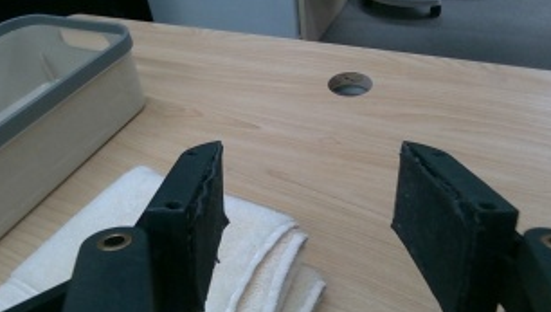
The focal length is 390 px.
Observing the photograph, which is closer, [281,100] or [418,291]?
[418,291]

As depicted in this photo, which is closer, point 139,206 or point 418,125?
point 139,206

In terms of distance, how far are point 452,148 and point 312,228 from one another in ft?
0.490

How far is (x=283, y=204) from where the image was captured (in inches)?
12.57

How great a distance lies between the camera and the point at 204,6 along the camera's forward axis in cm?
160.4

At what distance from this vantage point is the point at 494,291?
7.3 centimetres

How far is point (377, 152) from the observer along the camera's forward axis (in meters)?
0.352

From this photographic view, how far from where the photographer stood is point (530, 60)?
55.23 inches

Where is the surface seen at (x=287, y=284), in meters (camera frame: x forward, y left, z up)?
(0.230, -0.007, -0.075)

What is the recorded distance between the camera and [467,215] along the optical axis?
73 mm

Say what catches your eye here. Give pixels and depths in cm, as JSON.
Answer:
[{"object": "towel", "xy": [108, 210], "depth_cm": 26.2}]

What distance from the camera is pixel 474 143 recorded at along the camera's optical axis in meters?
0.346

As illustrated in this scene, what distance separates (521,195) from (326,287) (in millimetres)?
169

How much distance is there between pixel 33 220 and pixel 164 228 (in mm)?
330

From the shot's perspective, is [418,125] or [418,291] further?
[418,125]

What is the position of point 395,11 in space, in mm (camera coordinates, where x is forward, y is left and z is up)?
(1807, -560, 674)

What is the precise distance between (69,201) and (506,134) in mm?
398

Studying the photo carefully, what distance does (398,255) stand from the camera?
27.4 centimetres
